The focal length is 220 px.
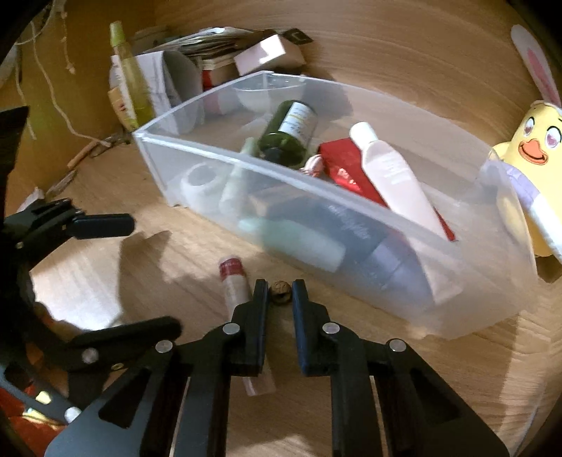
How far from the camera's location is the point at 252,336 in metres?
0.08

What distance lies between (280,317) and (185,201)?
116mm

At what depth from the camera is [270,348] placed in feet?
0.35

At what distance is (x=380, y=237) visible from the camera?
0.07 meters

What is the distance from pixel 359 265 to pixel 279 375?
7.2cm

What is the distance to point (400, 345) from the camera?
0.209ft

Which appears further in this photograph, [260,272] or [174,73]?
[174,73]

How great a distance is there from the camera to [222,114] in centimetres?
17.4

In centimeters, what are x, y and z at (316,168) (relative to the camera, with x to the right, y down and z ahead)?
(3.3, -5.4, 17.2)

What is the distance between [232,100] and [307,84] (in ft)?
0.25

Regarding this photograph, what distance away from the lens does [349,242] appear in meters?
0.09

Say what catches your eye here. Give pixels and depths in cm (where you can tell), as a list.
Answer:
- clear plastic bin (467, 251)
- green bottle (290, 132): 15.8 cm
- red cap (231, 268): 13.3 cm
- yellow-green bottle (132, 77): 20.2 cm
- small brown nut (280, 292): 12.4 cm

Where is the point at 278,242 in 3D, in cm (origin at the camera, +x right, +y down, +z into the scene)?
(0.1, 0.5, 12.7)

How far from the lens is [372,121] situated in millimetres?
173

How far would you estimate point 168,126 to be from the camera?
134 mm

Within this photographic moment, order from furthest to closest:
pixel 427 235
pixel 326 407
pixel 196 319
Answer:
pixel 196 319 > pixel 326 407 > pixel 427 235

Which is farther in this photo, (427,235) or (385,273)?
(385,273)

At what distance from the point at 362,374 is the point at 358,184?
4.93 inches
